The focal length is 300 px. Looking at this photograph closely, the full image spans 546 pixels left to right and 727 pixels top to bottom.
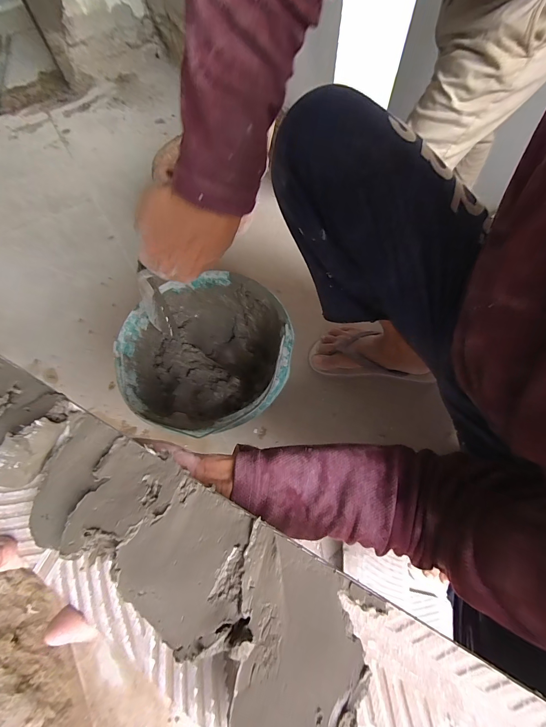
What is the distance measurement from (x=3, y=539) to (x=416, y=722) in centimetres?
25.3

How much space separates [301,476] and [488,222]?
0.354 metres

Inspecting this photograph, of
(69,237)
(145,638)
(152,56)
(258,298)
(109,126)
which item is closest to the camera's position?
(145,638)

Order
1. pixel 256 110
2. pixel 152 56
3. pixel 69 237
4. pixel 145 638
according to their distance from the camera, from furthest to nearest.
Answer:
pixel 152 56
pixel 69 237
pixel 256 110
pixel 145 638

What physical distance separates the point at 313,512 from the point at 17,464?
216mm

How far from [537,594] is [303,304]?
23.56 inches

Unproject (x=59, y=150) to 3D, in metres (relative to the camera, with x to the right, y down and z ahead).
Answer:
(-0.632, -0.630, 0.901)

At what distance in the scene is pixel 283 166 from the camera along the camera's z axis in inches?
12.59

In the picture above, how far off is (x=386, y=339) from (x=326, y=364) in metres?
0.123

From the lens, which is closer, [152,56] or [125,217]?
[125,217]

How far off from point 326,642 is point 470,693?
0.066m

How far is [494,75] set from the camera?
65.5cm

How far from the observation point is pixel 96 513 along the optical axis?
0.180 meters

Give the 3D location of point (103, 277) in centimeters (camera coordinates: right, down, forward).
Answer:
(-41.1, -20.8, 73.6)

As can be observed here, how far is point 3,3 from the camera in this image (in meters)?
1.237

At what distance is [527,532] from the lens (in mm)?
190

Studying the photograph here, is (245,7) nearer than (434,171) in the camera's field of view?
Yes

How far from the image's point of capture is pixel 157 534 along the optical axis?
0.173 m

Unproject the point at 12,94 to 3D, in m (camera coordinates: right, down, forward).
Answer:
(-0.893, -0.923, 1.042)

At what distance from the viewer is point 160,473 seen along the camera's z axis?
0.198 meters

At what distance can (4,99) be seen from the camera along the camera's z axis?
3.403 feet

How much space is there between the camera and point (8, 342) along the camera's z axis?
0.665 m

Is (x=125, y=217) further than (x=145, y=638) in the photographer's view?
Yes
